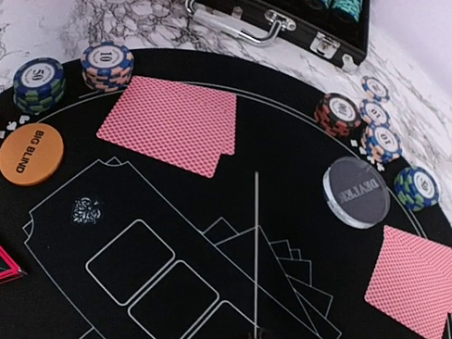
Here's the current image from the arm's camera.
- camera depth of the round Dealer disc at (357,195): 9.4 in.
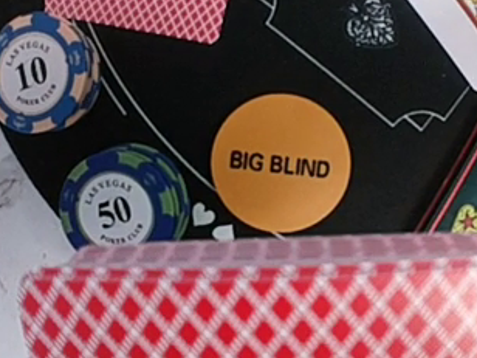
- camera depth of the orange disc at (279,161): 7.2 in.
